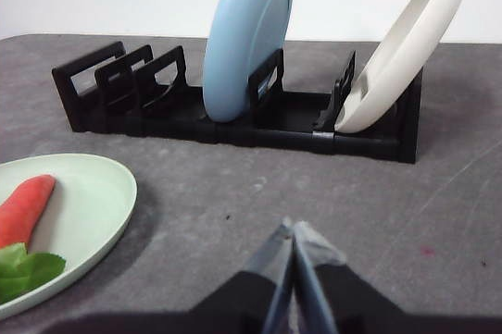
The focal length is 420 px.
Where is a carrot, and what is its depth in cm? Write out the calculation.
Location: (14, 218)
Opposite edges: (2, 204), (36, 220)
Span in the image = sqrt((36 - 2)^2 + (220 - 204)^2) = 38 px
Actual span: about 2.8 cm
Depth = focal length * actual span / span in the image = 420 * 2.8 / 38 = 30.9 cm
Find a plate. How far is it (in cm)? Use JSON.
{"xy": [84, 218], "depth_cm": 35.8}
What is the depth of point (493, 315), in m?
0.26
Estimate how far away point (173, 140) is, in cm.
47.7
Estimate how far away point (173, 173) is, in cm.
41.7
